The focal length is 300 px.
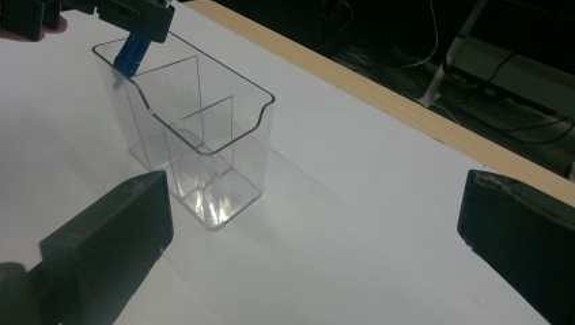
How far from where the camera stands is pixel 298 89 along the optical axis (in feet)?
1.265

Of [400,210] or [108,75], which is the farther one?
[400,210]

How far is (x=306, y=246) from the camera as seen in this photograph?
0.754 ft

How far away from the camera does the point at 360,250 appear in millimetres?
234

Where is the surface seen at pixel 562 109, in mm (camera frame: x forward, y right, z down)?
(1276, 1189, -230)

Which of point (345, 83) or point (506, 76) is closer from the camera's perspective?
point (345, 83)

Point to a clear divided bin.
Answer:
(203, 144)

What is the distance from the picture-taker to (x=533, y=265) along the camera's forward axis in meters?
0.065

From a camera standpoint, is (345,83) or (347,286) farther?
(345,83)

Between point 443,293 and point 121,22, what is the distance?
28.8 cm

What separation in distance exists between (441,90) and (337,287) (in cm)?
172.3

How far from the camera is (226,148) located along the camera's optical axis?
0.174 metres

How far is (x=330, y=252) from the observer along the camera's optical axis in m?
0.230

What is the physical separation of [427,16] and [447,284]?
1.701 meters

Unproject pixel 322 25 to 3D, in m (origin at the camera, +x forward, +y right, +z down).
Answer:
(1.718, 0.207, -0.802)

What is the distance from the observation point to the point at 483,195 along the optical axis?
77mm

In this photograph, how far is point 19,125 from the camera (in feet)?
0.909

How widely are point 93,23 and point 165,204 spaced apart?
48.6 centimetres
